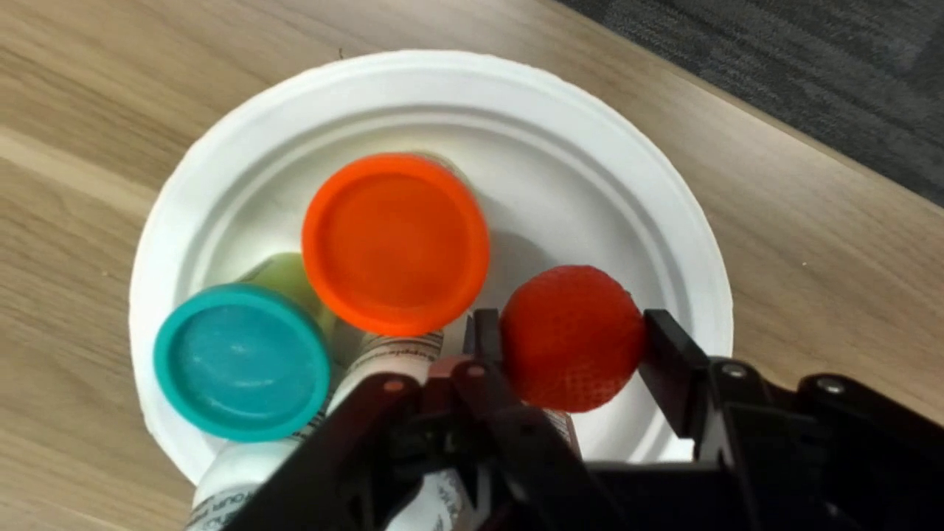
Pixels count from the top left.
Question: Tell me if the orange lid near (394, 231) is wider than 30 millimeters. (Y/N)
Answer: Y

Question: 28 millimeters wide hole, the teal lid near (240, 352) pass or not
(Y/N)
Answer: N

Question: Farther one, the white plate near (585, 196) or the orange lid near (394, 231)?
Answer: the white plate

